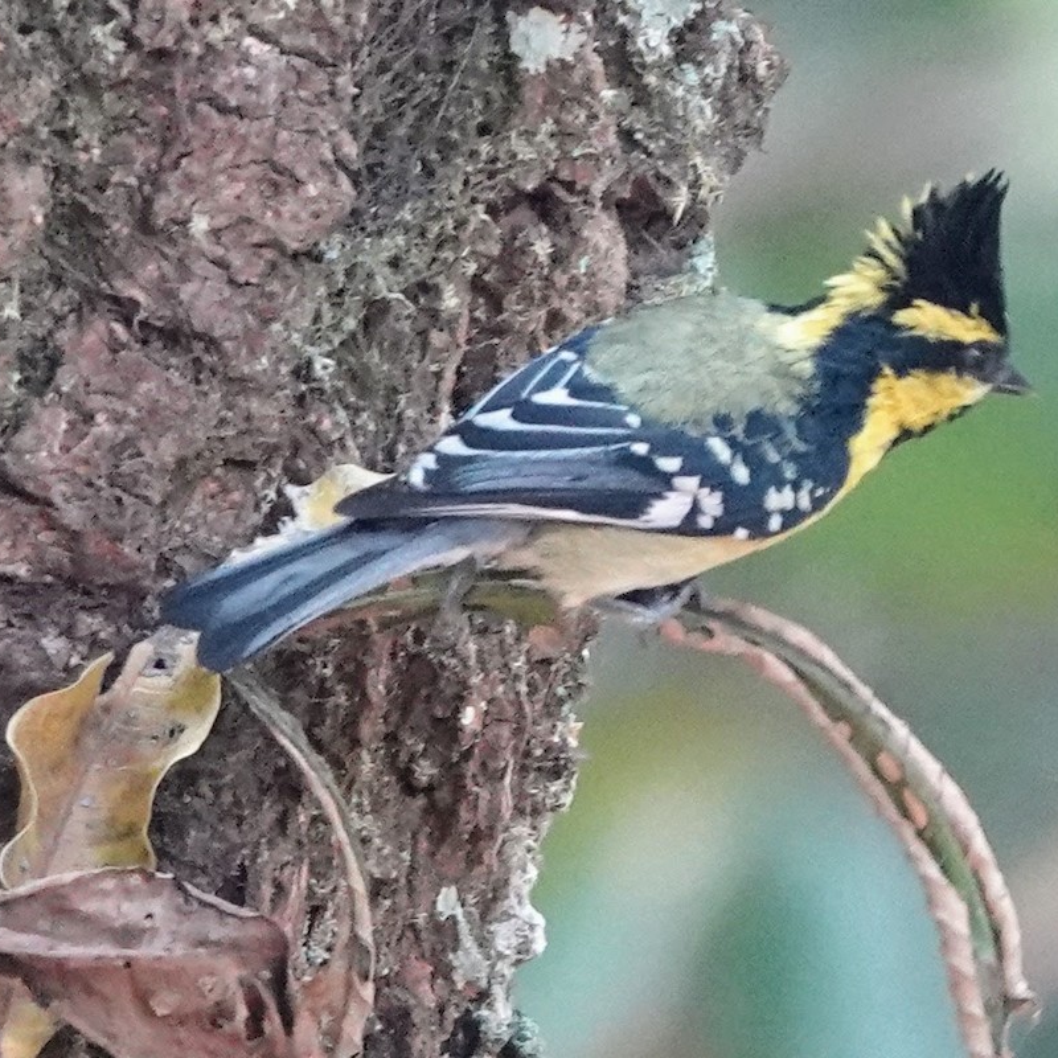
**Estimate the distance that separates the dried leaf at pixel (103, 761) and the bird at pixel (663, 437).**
101mm

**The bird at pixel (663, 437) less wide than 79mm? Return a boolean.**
true

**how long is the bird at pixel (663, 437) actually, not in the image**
135mm

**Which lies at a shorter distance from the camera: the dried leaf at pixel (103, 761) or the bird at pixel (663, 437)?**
the dried leaf

